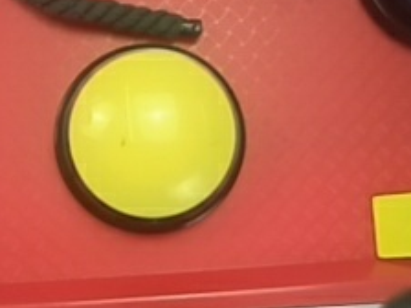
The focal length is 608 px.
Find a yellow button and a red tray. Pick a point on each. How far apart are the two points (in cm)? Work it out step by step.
Yellow button: at (151, 132), depth: about 25.7 cm
Red tray: at (301, 184), depth: about 29.0 cm
Offset in the image plane: about 7.6 cm
Depth offset = 29.0 - 25.7 = 3.3 cm
Straight-line distance = sqrt(offset in the image plane^2 + depth offset^2) = sqrt(7.6^2 + 3.3^2) = 8.3 cm
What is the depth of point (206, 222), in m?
0.29
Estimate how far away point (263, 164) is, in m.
0.29
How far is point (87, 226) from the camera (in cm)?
28.6
